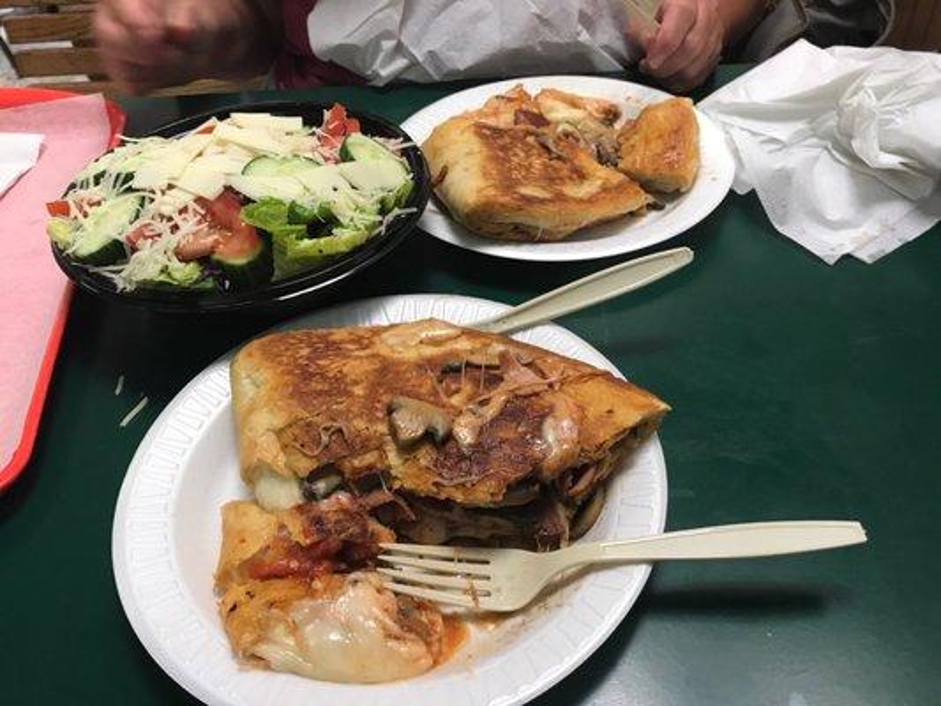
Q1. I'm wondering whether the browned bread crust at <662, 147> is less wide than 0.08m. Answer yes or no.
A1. yes

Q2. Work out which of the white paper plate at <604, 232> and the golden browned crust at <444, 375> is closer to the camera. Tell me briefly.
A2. The closer one is the golden browned crust.

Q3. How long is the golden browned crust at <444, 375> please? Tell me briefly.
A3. Estimated 0.176m.

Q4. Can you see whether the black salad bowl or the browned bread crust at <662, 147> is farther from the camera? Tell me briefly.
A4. Probably the browned bread crust.

